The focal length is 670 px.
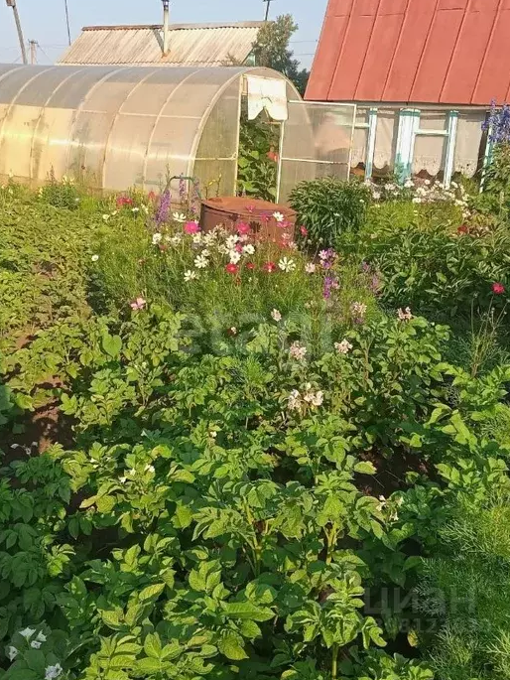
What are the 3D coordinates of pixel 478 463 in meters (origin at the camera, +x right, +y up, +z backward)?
(0.83, -0.46, -2.51)

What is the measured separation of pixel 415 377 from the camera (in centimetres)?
341

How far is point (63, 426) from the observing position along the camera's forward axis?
12.8ft

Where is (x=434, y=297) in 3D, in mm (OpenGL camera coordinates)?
(1536, 366, -5756)

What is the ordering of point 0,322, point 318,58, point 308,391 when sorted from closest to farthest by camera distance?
point 308,391 < point 0,322 < point 318,58

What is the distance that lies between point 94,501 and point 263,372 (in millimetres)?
1155

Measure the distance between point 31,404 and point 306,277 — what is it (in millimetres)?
2286

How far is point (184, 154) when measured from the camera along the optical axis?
925 cm

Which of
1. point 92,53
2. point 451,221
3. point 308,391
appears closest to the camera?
point 308,391

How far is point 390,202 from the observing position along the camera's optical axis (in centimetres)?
881

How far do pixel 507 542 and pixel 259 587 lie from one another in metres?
0.77

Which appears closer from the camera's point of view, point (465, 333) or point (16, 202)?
point (465, 333)

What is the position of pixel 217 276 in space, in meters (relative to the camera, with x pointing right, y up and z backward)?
(-0.28, 0.47, -4.99)

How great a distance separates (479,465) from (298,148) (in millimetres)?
9116

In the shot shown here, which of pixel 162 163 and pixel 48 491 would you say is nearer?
pixel 48 491

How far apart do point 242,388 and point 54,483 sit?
1130 mm

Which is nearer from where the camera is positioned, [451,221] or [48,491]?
[48,491]

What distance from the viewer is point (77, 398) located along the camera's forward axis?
12.1 ft

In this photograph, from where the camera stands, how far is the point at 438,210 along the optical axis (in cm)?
835

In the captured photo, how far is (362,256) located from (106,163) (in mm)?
5356

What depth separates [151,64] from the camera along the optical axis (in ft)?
66.1

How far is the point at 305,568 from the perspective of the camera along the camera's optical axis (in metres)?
2.16

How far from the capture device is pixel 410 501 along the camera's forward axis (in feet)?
7.72
